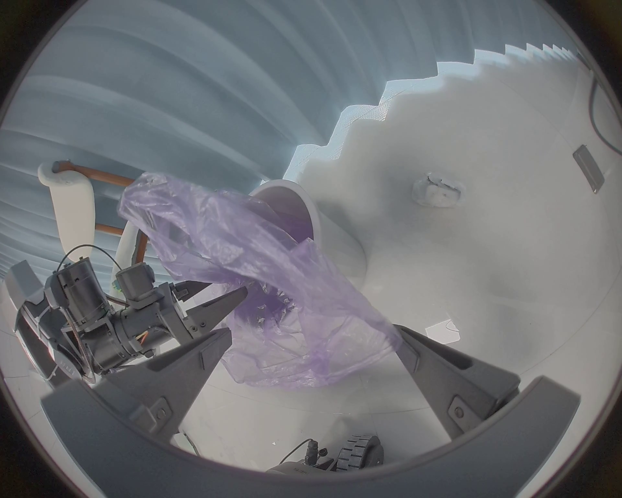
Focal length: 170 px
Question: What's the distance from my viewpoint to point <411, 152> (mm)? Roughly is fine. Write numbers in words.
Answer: Three hundred thirty-two millimetres

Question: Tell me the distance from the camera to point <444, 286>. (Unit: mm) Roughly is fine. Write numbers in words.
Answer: Two hundred fifty-eight millimetres

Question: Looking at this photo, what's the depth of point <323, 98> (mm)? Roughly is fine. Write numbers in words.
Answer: Three hundred eighty-eight millimetres

